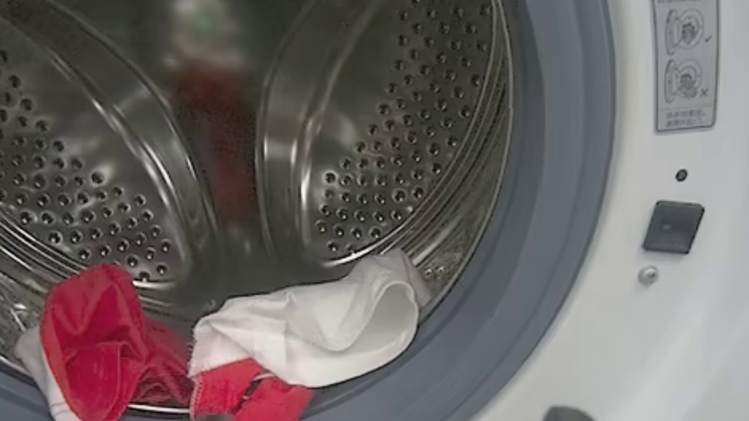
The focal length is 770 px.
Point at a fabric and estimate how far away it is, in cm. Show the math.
Position in the image: (319, 335)
Opposite edges: (294, 287), (324, 385)
Apparent size = sqrt((324 - 294)^2 + (385 - 287)^2) = 102 px
Physical size ≈ 5.3 cm
Distance = focal length * physical size / apparent size = 770 * 5.3 / 102 = 40.0 cm
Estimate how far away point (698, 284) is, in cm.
33.5
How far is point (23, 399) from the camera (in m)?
0.351
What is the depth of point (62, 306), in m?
0.386
